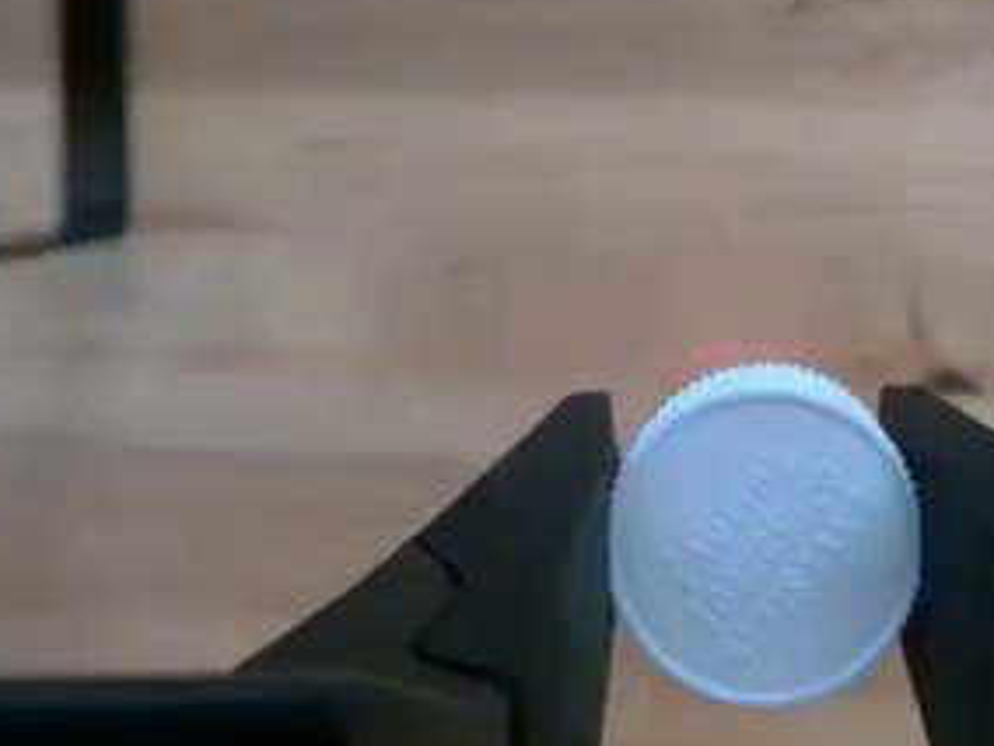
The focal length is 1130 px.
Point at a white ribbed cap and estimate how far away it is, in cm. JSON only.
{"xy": [761, 502], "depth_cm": 9.0}
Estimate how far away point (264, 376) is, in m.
0.187
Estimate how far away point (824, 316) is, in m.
0.182
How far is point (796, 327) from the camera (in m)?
0.183
